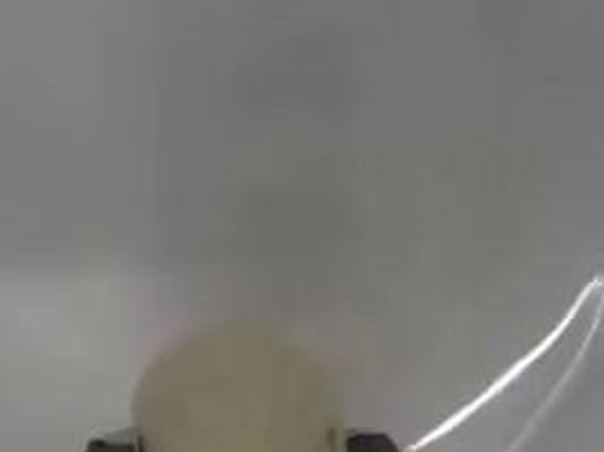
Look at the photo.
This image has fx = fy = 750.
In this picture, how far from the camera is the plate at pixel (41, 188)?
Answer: 24.2 cm.
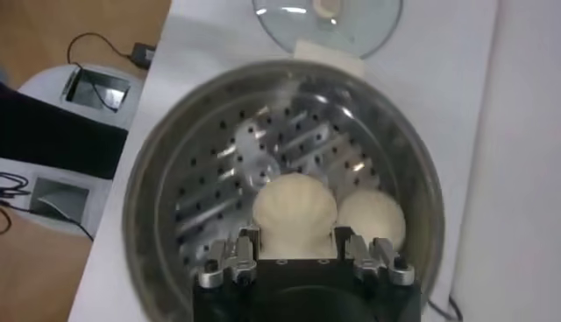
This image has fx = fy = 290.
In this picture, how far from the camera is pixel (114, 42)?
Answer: 122.2 cm.
